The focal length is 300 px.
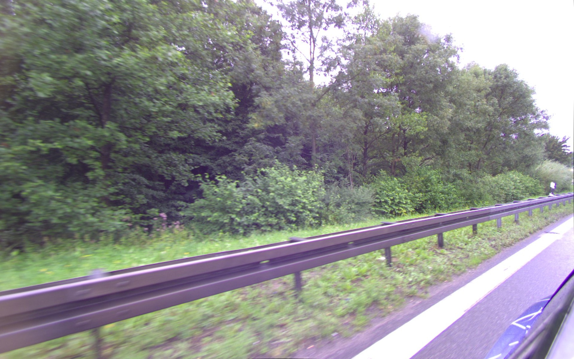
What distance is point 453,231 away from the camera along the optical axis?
7.56 metres

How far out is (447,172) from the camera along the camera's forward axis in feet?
59.6

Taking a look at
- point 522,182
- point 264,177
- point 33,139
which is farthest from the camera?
point 522,182

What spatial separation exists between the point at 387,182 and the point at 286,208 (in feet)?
23.3

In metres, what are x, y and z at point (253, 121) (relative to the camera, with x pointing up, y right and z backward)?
(1.82, -1.04, -10.37)

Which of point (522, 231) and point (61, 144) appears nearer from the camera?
point (61, 144)

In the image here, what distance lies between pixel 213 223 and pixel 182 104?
3673 millimetres

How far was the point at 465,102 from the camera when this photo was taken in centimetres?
1809

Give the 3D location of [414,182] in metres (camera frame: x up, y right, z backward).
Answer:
(-0.34, 6.78, -15.28)

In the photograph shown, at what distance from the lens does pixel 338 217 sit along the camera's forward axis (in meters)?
10.9

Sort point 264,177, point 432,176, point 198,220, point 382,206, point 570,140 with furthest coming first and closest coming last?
point 570,140 → point 432,176 → point 382,206 → point 264,177 → point 198,220

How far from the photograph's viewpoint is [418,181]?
15.8 meters

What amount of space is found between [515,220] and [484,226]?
1932mm

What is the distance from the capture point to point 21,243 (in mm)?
7682

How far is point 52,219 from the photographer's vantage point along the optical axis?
7.34 m

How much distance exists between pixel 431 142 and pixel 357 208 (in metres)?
7.18

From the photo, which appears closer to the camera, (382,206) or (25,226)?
(25,226)

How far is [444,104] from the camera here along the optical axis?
1554 cm

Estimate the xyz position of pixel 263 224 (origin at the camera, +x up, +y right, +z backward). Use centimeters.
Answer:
(-153, -65, -973)

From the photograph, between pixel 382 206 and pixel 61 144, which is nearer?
pixel 61 144

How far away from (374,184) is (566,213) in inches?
298

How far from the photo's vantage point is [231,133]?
2463 cm

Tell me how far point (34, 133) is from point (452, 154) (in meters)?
21.3
